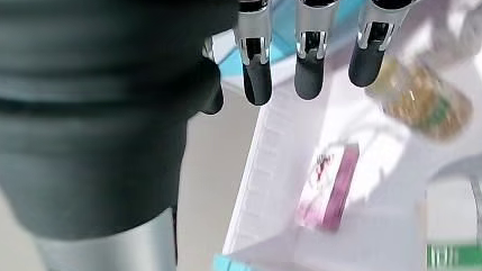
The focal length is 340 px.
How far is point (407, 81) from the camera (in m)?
0.30
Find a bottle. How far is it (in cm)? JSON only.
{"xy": [412, 96], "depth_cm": 30.3}
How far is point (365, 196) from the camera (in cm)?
41.9
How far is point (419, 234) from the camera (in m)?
0.33
